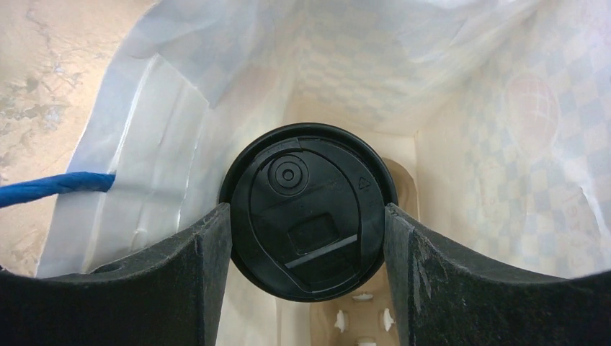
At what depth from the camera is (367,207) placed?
0.139 metres

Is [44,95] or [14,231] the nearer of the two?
[14,231]

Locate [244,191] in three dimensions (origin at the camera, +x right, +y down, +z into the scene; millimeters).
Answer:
(-30, 6, 140)

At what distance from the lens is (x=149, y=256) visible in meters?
0.084

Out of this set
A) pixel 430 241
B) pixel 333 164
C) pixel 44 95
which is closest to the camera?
pixel 430 241

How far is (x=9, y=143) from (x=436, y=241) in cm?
46.4

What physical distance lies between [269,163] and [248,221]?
2.8 cm

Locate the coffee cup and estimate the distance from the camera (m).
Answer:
[308, 249], 0.141 m

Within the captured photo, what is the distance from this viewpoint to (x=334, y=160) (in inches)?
5.49

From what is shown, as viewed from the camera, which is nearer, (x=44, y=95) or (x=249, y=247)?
(x=249, y=247)

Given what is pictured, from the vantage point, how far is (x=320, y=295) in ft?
0.462

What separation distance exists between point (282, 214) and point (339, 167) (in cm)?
3.3

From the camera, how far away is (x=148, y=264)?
3.03 inches

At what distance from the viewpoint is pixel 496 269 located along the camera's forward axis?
0.238ft

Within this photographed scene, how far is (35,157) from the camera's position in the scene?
351 mm

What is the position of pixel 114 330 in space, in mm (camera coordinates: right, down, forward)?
(-38, 30, 60)

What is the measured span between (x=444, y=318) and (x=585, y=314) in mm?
40

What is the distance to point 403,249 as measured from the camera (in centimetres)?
11.2

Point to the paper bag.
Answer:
(461, 122)

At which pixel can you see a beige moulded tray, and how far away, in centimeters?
(406, 184), 31.4 centimeters
